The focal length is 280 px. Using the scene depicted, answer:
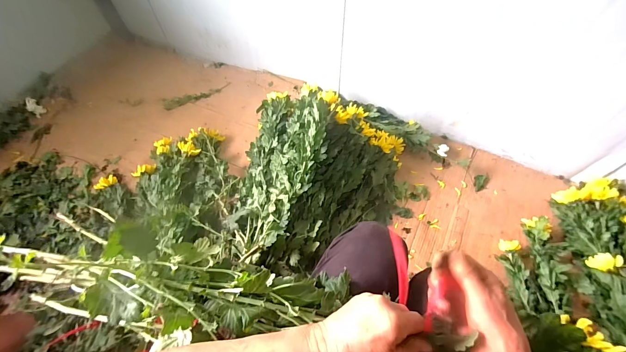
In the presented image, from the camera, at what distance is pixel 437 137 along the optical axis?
3.614 ft

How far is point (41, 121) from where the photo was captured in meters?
1.225

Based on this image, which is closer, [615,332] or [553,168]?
[615,332]

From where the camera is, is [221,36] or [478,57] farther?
[221,36]

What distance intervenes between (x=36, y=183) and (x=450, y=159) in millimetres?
1464

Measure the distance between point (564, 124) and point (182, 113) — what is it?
1.372m

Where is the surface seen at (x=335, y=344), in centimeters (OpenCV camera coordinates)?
(2.2, 16.5, 27.8)

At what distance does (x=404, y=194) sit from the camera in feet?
3.141

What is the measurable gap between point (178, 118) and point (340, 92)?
0.682m

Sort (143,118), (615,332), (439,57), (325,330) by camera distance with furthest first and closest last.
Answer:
(143,118)
(439,57)
(615,332)
(325,330)

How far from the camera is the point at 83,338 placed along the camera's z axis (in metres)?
0.669

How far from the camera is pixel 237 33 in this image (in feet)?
4.085

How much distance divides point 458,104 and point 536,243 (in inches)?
20.07

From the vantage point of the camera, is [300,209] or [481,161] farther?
[481,161]

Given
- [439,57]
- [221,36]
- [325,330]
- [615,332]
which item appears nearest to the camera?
[325,330]

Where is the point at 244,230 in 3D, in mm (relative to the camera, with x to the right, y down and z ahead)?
(-193, 154, 801)

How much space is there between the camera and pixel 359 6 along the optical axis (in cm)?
89.9

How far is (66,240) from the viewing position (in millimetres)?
868

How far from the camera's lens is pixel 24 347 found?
2.173ft

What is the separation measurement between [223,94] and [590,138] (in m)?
1.335

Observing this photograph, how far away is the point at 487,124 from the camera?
39.94 inches

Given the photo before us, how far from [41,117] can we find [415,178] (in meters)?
1.570

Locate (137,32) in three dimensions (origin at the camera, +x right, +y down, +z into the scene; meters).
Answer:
(-0.908, -0.745, 1.465)
